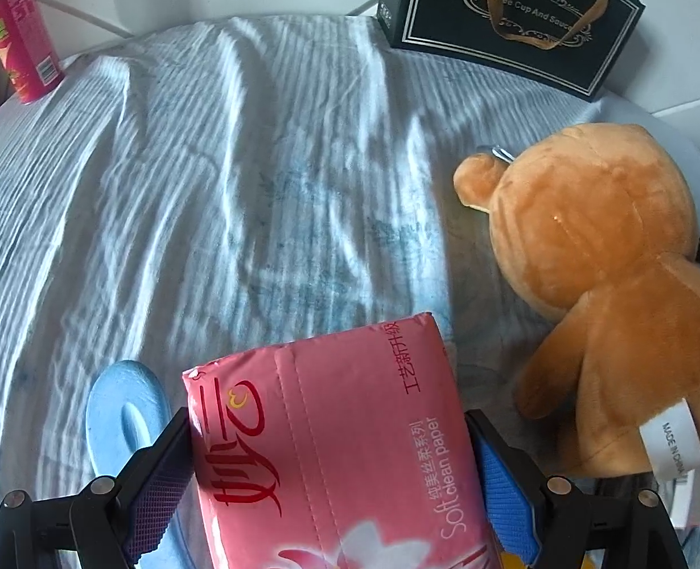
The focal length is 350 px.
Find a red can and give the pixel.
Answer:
[16, 31]

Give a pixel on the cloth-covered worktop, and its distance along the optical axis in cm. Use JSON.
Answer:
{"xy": [167, 210], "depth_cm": 18.4}

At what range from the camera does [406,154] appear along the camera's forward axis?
222mm

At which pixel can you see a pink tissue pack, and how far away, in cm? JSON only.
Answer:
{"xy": [338, 489], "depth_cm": 8.3}

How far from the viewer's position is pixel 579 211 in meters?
0.122

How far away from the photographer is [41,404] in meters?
0.124

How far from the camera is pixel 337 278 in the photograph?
175 millimetres

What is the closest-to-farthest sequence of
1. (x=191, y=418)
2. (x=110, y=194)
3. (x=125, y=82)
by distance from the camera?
(x=191, y=418), (x=110, y=194), (x=125, y=82)

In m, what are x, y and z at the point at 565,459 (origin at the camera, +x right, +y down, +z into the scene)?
(0.106, 0.081, 0.131)

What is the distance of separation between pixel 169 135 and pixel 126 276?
117 millimetres

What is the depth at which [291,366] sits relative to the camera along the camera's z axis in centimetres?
10.0

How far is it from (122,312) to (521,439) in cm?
21.3

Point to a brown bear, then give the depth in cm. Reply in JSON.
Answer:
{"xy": [617, 290], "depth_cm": 11.2}

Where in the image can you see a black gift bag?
(509, 11)

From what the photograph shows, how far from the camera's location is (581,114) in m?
0.305

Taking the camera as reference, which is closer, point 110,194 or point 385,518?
point 385,518

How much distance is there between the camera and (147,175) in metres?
0.196

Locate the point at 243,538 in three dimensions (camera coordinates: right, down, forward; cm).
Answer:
(-2.9, 7.0, 7.5)

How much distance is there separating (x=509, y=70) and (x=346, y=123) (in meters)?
0.239

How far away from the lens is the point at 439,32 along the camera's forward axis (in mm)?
283

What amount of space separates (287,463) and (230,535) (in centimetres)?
2.8

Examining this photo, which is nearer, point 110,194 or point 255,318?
point 255,318
